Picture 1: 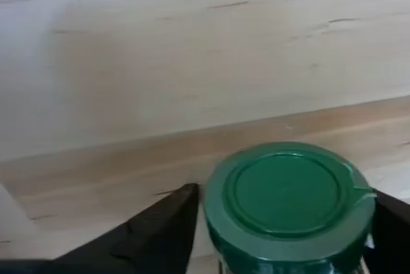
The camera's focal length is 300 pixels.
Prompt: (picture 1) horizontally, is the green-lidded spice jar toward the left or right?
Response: Right.

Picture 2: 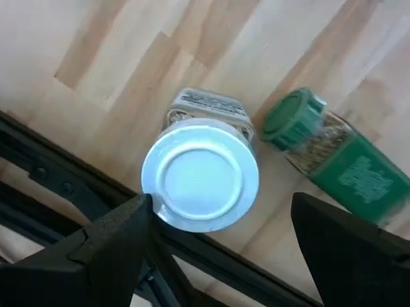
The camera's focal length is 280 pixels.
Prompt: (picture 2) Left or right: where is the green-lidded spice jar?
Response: Right.

